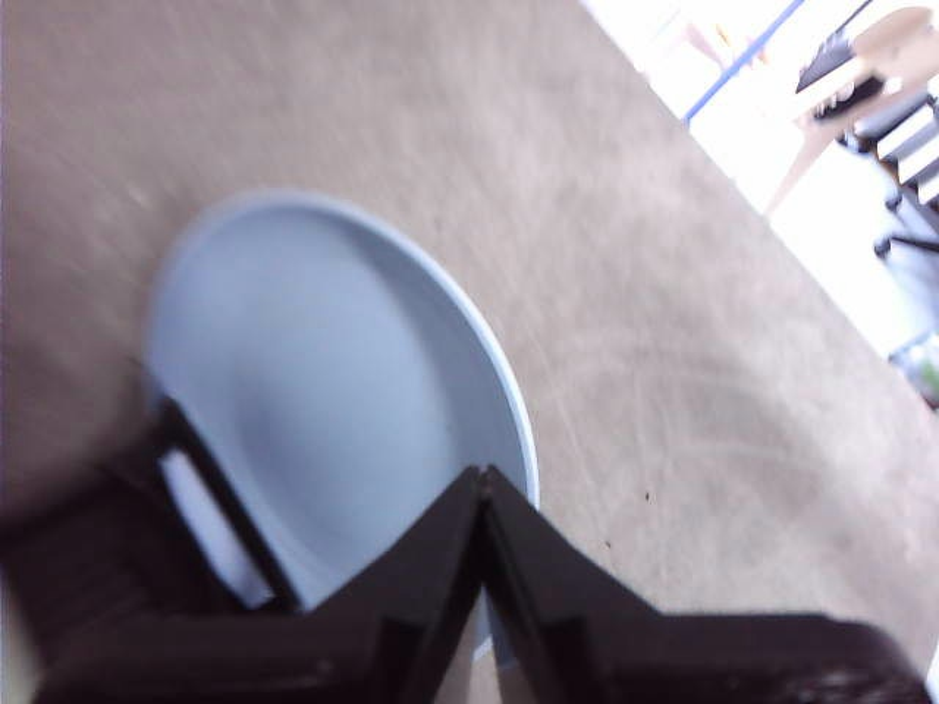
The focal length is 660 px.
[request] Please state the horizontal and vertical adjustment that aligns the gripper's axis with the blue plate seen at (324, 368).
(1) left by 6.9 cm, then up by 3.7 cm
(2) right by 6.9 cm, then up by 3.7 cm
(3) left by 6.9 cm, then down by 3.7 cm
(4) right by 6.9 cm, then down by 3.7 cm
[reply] (3)
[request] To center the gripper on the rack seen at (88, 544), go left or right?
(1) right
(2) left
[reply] (2)
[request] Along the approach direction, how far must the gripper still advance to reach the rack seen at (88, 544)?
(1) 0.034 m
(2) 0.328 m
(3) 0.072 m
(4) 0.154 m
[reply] (4)
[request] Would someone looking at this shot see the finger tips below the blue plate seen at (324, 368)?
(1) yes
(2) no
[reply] (1)
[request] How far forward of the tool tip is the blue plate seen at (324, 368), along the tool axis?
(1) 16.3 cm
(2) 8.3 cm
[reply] (1)
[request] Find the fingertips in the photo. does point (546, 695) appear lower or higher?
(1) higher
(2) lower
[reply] (2)
